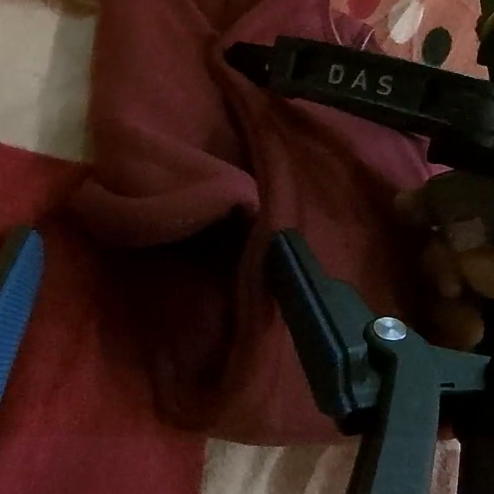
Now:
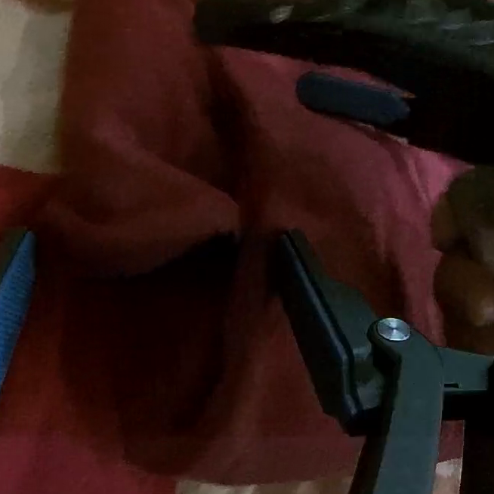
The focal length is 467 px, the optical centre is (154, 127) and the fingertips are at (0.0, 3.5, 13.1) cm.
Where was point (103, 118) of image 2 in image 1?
[128, 115]
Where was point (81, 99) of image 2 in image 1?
[107, 97]
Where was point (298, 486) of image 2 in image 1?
[323, 450]
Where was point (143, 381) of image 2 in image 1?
[170, 343]
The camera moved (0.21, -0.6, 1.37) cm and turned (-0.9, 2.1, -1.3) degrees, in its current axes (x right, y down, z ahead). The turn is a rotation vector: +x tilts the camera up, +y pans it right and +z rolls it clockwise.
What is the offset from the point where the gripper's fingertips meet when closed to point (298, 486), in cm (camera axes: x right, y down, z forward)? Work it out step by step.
In image 1: (323, 450)
Lens distortion: too large to triangulate
Estimated depth ≈ 11.6 cm
Right of the camera ≈ 4.8 cm
Down from the camera ≈ 12.0 cm
Offset = (right, down, depth) - fingertips = (4.8, 12.0, 11.6) - (0.0, 3.5, 13.1) = (4.8, 8.5, -1.5) cm
Between the fingers? no
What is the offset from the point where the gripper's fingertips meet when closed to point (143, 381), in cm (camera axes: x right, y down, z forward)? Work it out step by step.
In image 1: (170, 343)
Lens distortion: too large to triangulate
Estimated depth ≈ 11.4 cm
Right of the camera ≈ -0.3 cm
Down from the camera ≈ 6.9 cm
Offset = (right, down, depth) - fingertips = (-0.3, 6.9, 11.4) - (0.0, 3.5, 13.1) = (-0.3, 3.4, -1.7) cm
Between the fingers? no
